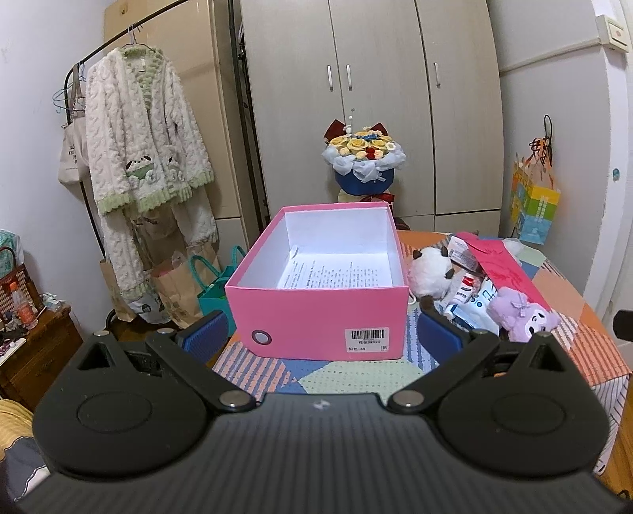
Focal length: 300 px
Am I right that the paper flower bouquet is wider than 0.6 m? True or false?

False.

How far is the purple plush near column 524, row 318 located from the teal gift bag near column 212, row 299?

1.008 m.

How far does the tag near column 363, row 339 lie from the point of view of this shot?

0.323 m.

